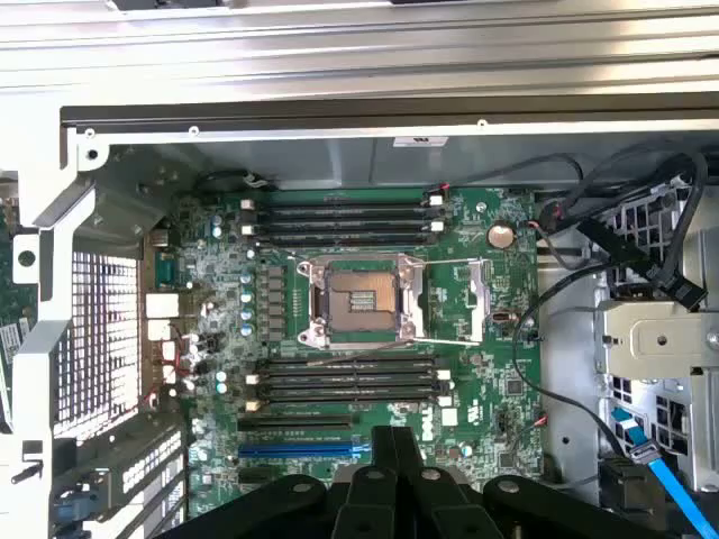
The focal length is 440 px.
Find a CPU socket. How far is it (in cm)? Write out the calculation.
Position in the image: (365, 308)
Edge pixels: (309, 302), (417, 302)
Apparent span = 417 - 309 = 108 px
Physical span ≈ 8.6 cm
Depth = focal length · physical span / apparent span = 440 · 8.6 / 108 = 35.0 cm
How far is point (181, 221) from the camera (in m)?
0.361
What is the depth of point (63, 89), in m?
0.384
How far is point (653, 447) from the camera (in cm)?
24.0
